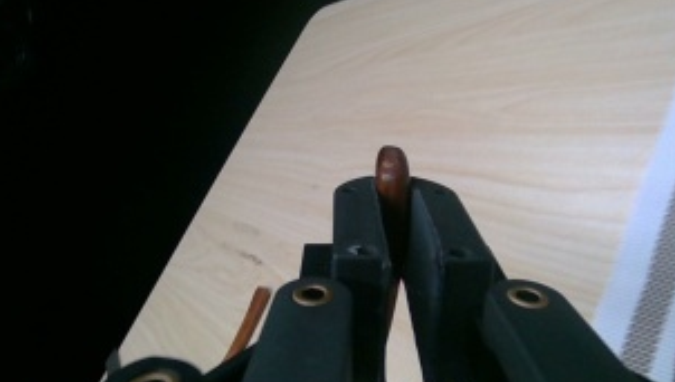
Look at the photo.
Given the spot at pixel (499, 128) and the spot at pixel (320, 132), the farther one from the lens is the spot at pixel (320, 132).
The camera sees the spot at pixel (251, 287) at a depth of 42.8 cm.
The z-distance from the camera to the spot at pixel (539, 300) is 6.6 cm.
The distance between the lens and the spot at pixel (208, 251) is 52.6 cm.
